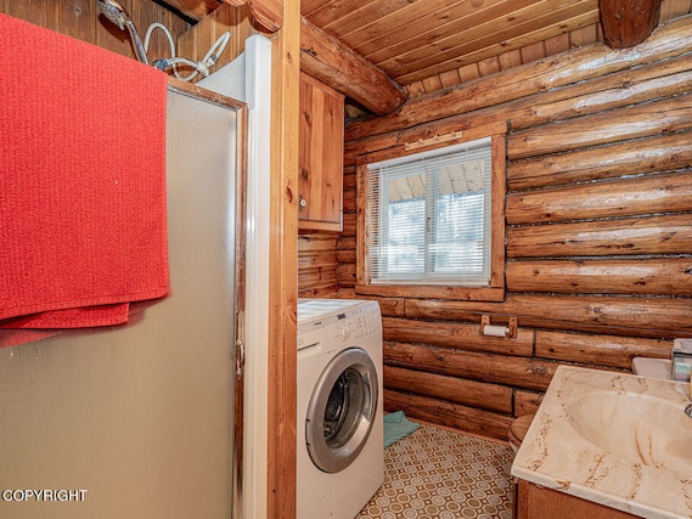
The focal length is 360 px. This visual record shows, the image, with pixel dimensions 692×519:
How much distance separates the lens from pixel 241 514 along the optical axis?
1176mm

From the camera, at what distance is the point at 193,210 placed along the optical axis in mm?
1075

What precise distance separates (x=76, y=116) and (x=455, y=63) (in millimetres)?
2354

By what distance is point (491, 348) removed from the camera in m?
2.47

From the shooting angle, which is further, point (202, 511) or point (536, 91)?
point (536, 91)

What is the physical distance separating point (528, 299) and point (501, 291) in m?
0.17

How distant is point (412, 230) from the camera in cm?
288

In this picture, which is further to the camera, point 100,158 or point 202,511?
point 202,511

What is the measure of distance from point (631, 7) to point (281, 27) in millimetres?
1657

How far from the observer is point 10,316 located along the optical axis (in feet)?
2.41

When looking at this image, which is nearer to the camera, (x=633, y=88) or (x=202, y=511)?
(x=202, y=511)

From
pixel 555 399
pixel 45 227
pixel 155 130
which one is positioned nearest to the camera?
pixel 45 227

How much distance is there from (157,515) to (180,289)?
632 mm

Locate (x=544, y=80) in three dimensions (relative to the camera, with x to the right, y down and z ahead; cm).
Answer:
(123, -111, 229)

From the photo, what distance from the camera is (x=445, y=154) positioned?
8.92 feet

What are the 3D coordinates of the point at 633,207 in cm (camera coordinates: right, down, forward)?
(158, -29, 203)

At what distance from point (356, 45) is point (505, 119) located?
107cm

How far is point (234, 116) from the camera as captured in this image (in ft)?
3.79

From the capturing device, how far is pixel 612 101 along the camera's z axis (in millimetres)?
2093

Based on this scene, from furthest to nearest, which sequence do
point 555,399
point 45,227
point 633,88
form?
1. point 633,88
2. point 555,399
3. point 45,227

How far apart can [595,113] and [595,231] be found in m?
0.69

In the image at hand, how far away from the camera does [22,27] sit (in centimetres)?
76

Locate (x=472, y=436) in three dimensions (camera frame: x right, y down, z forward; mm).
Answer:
(872, 1228, 2531)
